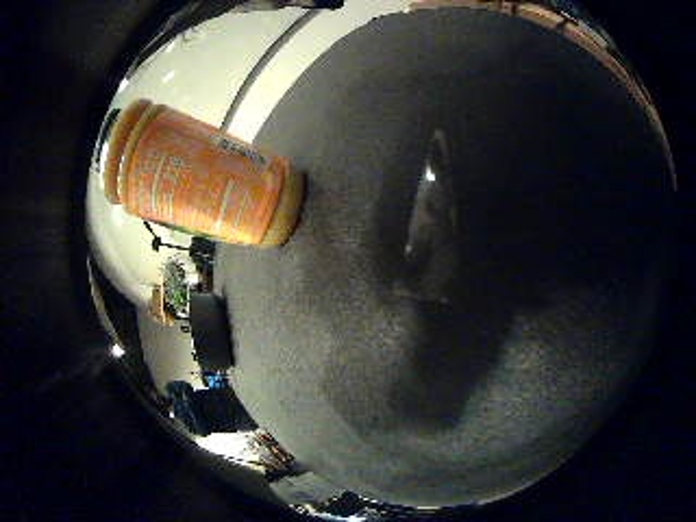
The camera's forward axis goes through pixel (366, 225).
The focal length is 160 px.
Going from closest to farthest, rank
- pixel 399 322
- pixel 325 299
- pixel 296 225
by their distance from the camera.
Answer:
pixel 399 322
pixel 325 299
pixel 296 225

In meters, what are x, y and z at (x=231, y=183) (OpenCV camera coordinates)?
(-0.074, -0.018, 0.065)

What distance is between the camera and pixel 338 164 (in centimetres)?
9.8

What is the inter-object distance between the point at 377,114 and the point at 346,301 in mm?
104

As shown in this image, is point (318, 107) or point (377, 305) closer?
point (377, 305)

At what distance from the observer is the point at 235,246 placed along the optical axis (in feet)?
0.764

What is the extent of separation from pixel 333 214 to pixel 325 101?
14.5 centimetres

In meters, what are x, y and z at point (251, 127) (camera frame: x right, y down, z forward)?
(-0.485, -0.348, 0.475)

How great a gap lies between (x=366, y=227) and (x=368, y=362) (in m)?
0.058

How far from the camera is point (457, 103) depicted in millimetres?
61

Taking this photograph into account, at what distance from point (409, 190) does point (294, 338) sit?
0.365 ft

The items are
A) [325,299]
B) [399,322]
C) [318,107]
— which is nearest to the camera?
[399,322]

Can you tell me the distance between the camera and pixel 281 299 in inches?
3.93

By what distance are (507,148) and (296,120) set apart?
0.241 m

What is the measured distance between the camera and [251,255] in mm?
161

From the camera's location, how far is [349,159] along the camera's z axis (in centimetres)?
9.2

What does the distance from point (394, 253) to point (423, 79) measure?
0.100 m

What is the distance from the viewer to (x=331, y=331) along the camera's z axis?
68 mm

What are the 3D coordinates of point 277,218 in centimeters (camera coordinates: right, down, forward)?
(-5.9, 0.0, 8.8)

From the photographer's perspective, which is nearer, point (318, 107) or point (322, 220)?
point (322, 220)

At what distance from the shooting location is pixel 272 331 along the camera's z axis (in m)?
0.101

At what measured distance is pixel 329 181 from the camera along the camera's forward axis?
3.84 inches

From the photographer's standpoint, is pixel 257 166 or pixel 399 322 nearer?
pixel 399 322
